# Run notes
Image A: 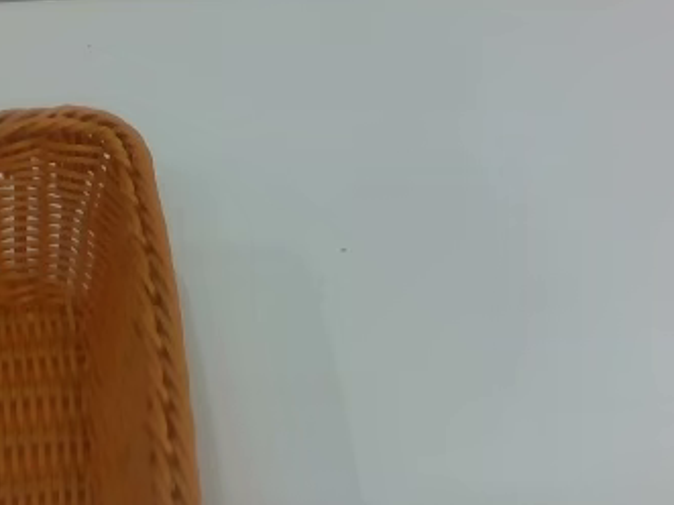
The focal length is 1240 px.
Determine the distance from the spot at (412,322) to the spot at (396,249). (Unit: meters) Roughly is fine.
Looks like 0.05 metres.
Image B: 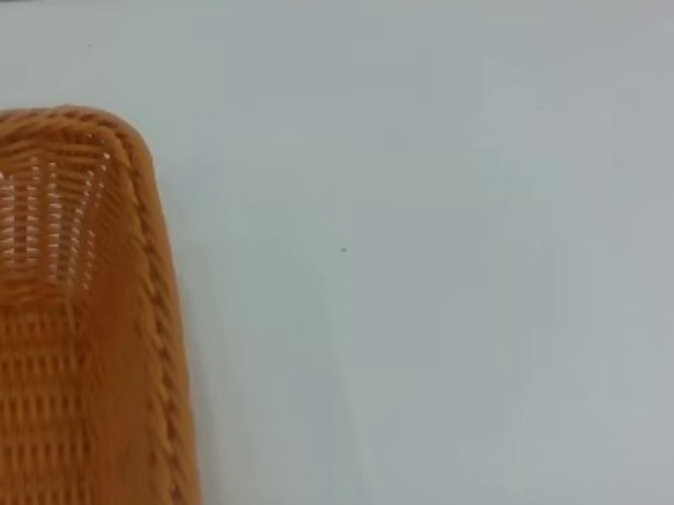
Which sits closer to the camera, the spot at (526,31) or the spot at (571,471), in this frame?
the spot at (571,471)
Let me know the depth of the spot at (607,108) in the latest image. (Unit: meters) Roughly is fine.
Maybe 0.67 metres.
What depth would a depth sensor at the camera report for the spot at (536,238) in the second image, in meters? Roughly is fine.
0.61 metres or so.
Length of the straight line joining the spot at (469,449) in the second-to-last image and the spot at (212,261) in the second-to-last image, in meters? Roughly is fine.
Around 0.15 metres, point to point.
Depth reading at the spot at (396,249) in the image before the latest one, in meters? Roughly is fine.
The camera is 0.60 metres from the spot at (396,249) in the image before the latest one.
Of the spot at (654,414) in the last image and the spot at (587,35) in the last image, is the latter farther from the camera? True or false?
True.
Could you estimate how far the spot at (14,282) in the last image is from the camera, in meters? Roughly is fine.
About 0.55 metres.
